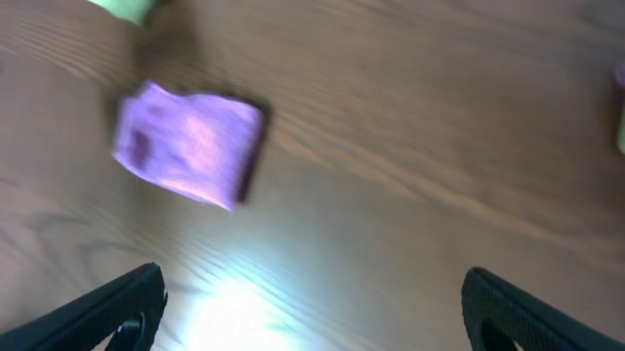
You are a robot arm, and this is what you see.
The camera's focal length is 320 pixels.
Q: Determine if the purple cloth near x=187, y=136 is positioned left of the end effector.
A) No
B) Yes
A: B)
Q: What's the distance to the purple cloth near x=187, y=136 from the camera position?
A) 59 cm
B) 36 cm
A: B)
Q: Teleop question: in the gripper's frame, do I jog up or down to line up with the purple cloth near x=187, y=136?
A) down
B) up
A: A)
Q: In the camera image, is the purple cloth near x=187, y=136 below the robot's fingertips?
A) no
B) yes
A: A)
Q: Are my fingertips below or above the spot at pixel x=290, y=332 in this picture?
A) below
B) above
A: B)
